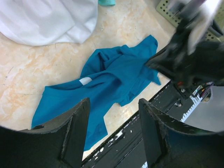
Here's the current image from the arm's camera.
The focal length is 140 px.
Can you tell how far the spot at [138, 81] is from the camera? 39 cm
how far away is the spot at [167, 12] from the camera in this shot 50 cm
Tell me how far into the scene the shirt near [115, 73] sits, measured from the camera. 32 cm
